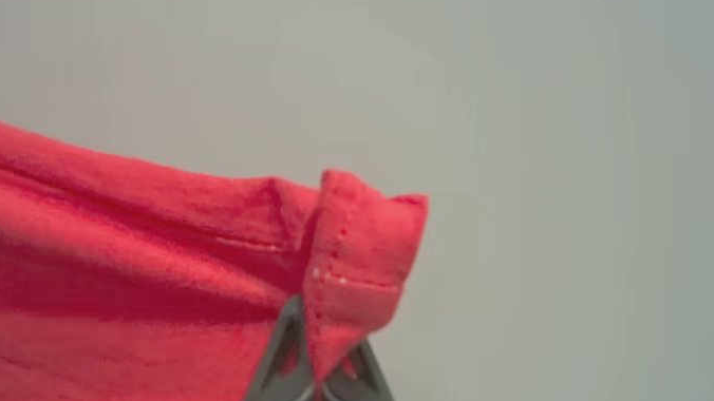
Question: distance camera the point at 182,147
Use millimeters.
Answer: About 249 millimeters.

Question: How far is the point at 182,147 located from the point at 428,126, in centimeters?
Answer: About 11.8 centimeters.

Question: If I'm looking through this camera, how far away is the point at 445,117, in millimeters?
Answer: About 256 millimeters.

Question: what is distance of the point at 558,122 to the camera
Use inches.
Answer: About 10.6 inches.

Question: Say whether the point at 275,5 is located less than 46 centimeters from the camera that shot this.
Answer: Yes.

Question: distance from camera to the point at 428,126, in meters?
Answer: About 0.256 meters.

